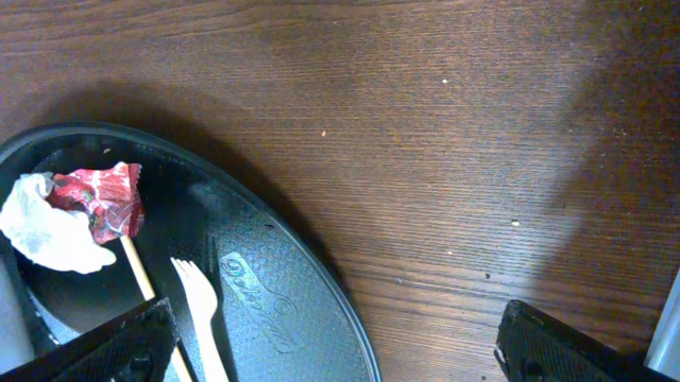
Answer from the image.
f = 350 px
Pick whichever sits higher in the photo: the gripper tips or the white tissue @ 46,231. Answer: the white tissue @ 46,231
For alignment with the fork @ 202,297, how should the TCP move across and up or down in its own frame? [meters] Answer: 0.100 meters to the left, 0.106 meters down
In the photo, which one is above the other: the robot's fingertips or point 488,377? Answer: the robot's fingertips
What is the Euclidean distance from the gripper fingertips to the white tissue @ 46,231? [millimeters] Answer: 251 millimeters
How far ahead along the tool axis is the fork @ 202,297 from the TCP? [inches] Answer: 4.9 inches
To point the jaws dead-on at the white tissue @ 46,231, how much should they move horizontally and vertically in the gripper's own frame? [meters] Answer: 0.206 meters to the left, 0.056 meters down
